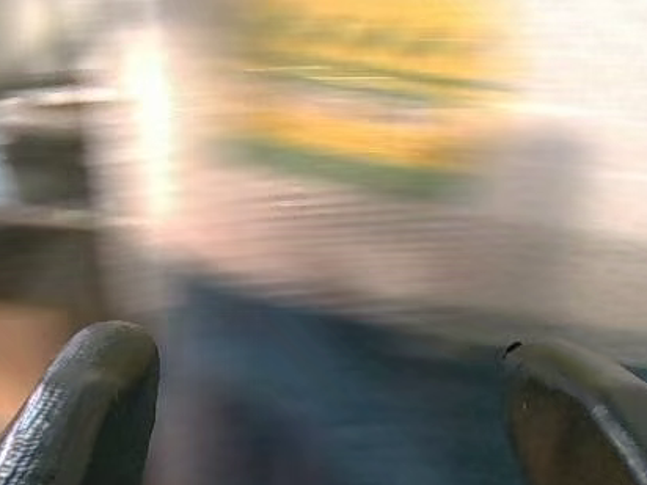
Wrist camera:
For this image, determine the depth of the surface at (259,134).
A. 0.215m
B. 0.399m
A. 0.215m

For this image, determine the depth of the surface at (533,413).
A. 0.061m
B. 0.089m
B. 0.089m

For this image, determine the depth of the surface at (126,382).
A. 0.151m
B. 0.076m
B. 0.076m

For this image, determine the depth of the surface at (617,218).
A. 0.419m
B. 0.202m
B. 0.202m

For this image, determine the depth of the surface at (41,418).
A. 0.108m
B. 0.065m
B. 0.065m

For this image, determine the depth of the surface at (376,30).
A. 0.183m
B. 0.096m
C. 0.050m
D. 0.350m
A. 0.183m

